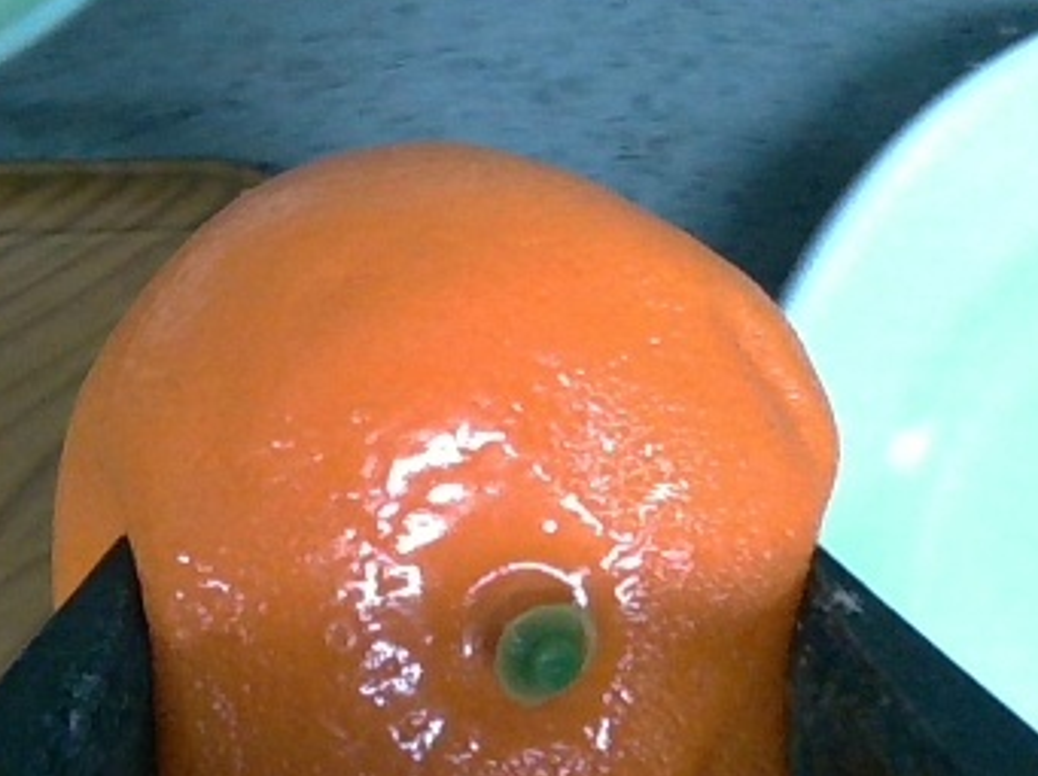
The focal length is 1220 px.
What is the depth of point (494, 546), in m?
0.09
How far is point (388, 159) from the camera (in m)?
0.11
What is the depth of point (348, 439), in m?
0.09
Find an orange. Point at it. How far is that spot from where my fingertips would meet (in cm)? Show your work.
Where the fingertips would meet: at (468, 582), depth ≈ 10.2 cm
Orange: at (458, 457), depth ≈ 8.8 cm
Forward = object depth - fingertip depth = 8.8 - 10.2 = -1.4 cm
Right of the fingertips ≈ -0.2 cm
Down from the fingertips ≈ -1.2 cm
Total distance = √(forward² + right² + down²) = √((-1.4)² + (-0.2)² + (-1.2)²) = 1.9 cm
